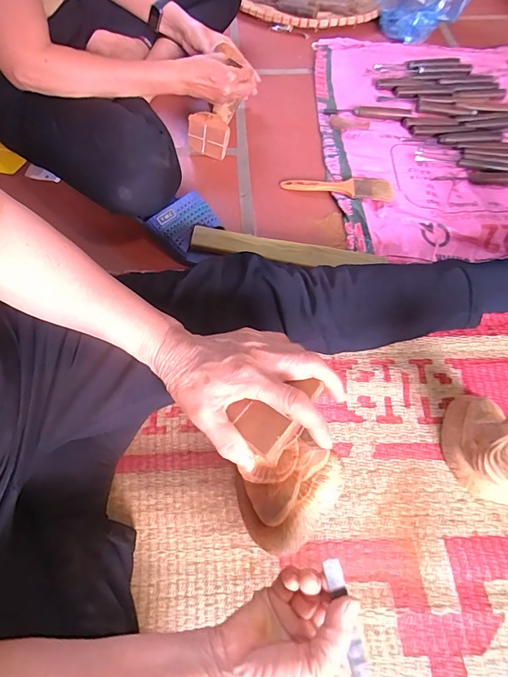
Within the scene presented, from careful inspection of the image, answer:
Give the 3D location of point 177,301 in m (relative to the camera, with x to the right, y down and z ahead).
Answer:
(-0.083, -0.043, 0.428)

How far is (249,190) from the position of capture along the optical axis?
68.6 centimetres

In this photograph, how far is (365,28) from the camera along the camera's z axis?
2.892ft

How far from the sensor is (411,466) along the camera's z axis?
51.1cm

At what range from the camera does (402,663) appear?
1.442 feet

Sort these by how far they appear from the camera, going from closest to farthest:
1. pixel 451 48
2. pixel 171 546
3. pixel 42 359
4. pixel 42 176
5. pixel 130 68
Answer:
pixel 42 359 < pixel 171 546 < pixel 130 68 < pixel 42 176 < pixel 451 48

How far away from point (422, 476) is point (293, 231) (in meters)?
0.38

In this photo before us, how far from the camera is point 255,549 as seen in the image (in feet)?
1.53

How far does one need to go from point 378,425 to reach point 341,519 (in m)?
0.11

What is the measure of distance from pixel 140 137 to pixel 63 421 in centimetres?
36.3

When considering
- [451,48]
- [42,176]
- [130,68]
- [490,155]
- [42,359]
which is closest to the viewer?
[42,359]

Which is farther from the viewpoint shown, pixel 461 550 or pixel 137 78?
pixel 137 78

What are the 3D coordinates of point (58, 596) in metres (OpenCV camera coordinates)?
(-0.166, 0.211, 0.365)

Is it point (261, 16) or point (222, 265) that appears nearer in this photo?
point (222, 265)

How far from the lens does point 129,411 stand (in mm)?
428

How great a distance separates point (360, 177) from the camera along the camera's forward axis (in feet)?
2.28

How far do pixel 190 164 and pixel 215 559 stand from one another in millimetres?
599

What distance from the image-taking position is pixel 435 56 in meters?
0.84

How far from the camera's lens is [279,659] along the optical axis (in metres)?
0.33

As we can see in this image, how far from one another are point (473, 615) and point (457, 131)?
72.7cm

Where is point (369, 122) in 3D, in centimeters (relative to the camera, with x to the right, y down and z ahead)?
(21.6, -41.4, 75.5)

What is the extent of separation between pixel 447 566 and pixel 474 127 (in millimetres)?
711

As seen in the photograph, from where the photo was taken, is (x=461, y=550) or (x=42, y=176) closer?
(x=461, y=550)
